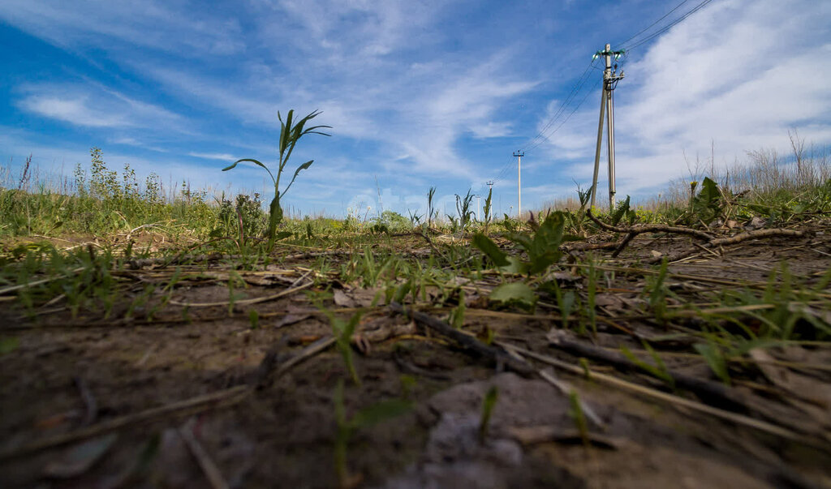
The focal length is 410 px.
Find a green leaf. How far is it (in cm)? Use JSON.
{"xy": [379, 413], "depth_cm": 23.8}
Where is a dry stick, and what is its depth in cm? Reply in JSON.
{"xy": [666, 396], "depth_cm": 27.9}
